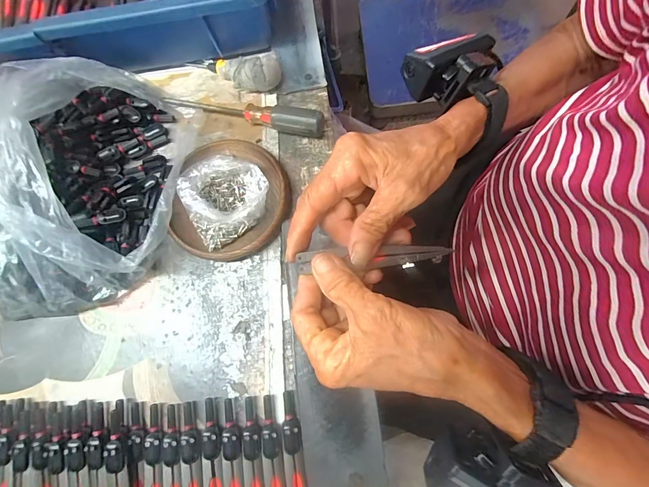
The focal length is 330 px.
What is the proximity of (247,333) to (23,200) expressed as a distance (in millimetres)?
197

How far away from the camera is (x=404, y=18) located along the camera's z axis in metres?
1.012

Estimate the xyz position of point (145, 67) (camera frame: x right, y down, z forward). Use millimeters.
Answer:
(-194, -191, 363)

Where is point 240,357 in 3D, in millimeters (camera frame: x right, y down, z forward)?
(-72, 97, 285)

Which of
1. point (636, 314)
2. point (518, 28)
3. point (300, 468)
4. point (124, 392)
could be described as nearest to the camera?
point (636, 314)

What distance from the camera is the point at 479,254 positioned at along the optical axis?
317mm

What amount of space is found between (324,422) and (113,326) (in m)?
0.208

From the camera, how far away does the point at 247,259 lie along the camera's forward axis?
0.305m

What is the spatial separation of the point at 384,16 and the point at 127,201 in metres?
1.024

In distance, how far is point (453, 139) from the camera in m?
0.211

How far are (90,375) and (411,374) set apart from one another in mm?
285

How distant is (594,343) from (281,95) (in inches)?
13.14

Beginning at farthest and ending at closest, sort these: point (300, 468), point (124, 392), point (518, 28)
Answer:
point (518, 28) > point (124, 392) > point (300, 468)

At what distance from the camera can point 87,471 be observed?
0.830 feet

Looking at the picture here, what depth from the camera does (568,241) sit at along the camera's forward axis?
226 millimetres

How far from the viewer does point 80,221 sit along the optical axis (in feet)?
0.981

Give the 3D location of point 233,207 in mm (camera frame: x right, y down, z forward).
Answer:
(-85, -34, 314)

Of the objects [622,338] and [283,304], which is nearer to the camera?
[622,338]

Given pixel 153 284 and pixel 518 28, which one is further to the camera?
pixel 518 28

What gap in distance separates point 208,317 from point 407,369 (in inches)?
7.65

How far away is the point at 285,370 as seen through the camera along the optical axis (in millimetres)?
279

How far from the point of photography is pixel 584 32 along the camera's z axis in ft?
0.843

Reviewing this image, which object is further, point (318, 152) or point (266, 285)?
point (318, 152)
